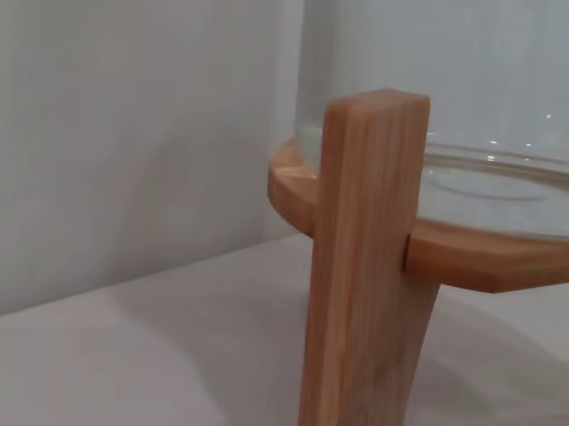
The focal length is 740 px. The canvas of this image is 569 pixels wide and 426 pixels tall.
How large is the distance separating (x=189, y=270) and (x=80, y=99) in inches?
4.52

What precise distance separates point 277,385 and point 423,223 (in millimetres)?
132

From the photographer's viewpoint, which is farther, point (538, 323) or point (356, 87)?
point (538, 323)

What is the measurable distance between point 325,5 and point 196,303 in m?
0.20

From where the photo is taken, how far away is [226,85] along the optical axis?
16.58 inches

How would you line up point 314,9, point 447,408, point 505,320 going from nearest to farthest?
point 314,9 → point 447,408 → point 505,320

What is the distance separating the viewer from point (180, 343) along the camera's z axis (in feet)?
1.13

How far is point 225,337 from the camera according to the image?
0.35 meters

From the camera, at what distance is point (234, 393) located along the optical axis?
12.25 inches

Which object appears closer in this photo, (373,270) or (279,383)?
(373,270)

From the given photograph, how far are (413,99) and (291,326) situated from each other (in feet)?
0.65

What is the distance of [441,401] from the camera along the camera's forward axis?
31.9 centimetres

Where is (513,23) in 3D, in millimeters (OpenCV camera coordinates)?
(66, -55, 212)

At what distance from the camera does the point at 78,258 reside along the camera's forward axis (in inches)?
15.50

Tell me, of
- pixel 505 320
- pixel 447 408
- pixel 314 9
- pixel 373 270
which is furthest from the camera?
pixel 505 320

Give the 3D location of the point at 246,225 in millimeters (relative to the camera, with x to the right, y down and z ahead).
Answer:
(-24, 8, 468)

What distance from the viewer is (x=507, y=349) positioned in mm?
367

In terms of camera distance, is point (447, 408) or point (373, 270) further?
point (447, 408)

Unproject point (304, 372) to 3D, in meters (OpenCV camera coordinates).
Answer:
(0.006, 0.045, 0.210)

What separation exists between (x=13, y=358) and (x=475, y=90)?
226 mm

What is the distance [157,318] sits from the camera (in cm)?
36.6

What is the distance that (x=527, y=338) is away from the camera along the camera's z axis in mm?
378

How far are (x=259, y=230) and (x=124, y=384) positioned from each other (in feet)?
0.60
